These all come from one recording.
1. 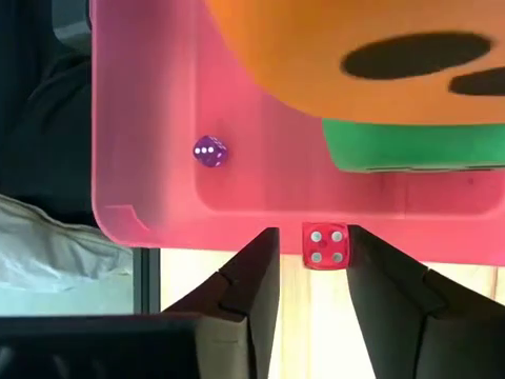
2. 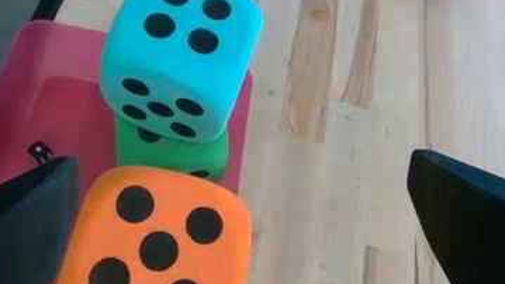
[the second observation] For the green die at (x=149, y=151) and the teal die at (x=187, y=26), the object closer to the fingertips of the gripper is the teal die.
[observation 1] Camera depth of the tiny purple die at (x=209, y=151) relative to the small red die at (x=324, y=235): farther.
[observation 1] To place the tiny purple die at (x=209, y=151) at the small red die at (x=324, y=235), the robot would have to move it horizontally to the right in the image.
